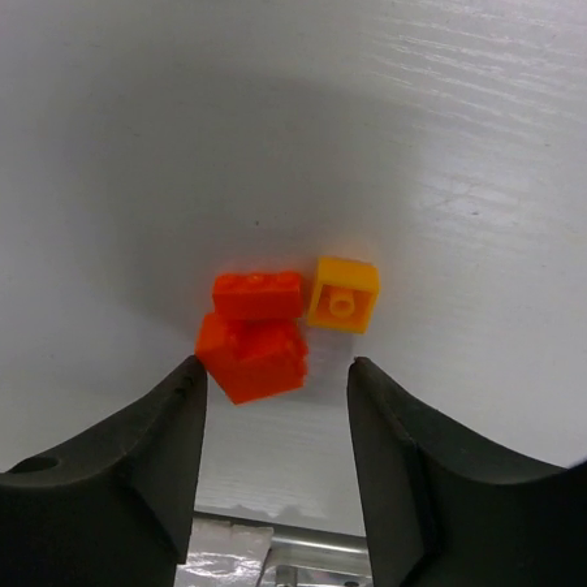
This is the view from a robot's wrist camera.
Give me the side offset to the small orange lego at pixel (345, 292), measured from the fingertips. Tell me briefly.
18 millimeters right, more or less.
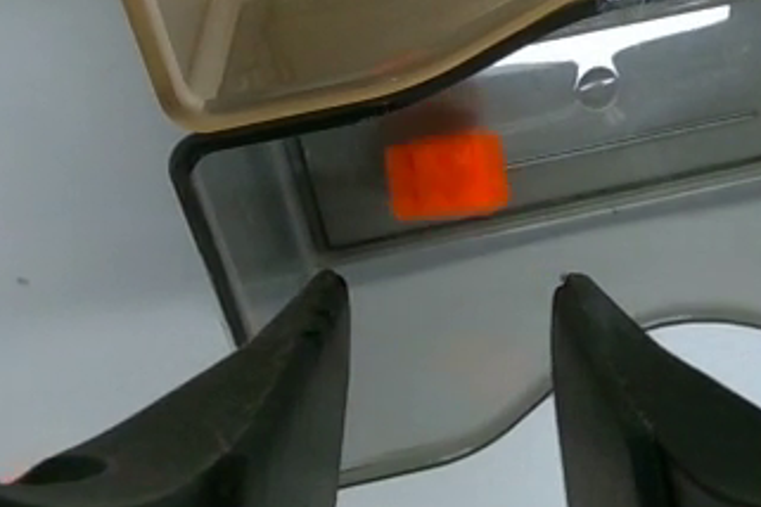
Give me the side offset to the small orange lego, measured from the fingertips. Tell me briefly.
2 millimeters left, more or less.
